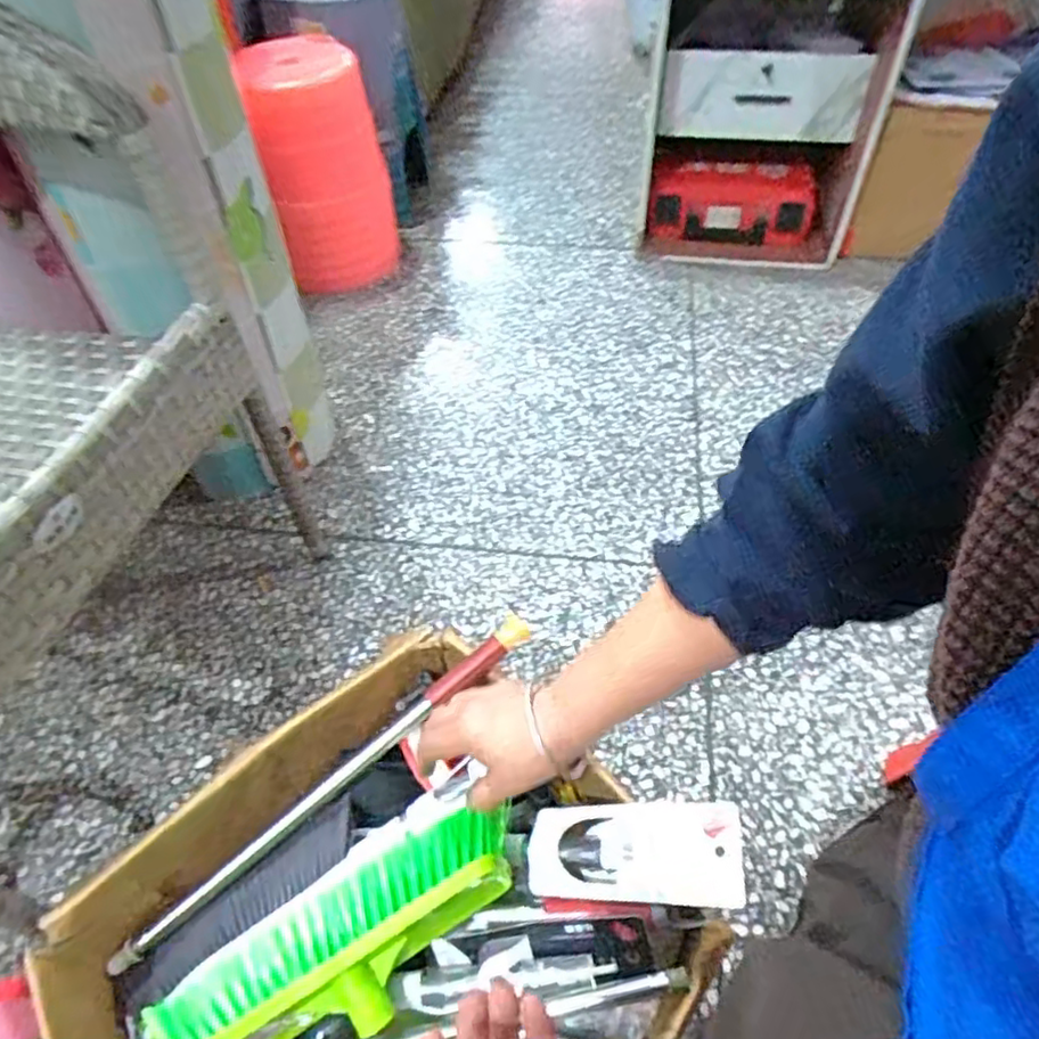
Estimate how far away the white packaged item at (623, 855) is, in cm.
55.7
